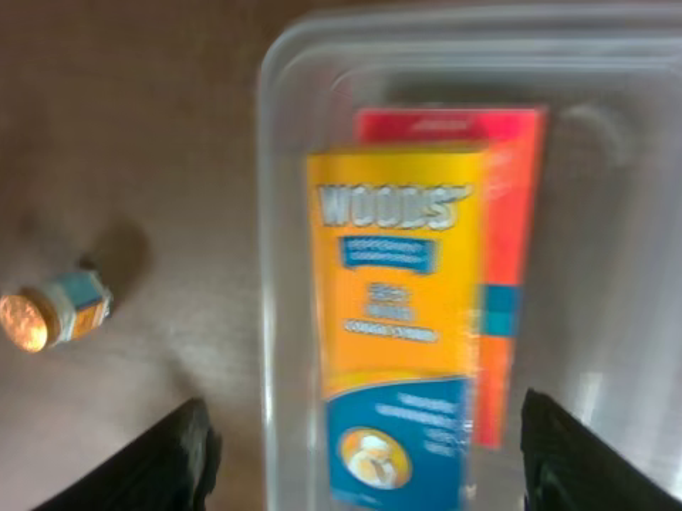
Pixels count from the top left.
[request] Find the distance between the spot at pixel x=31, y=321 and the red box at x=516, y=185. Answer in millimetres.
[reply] around 286 mm
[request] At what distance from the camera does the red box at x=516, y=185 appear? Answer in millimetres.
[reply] around 167 mm
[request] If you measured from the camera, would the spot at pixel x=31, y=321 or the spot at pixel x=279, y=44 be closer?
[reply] the spot at pixel x=279, y=44
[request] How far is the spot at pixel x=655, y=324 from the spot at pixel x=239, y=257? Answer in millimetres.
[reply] around 218 mm
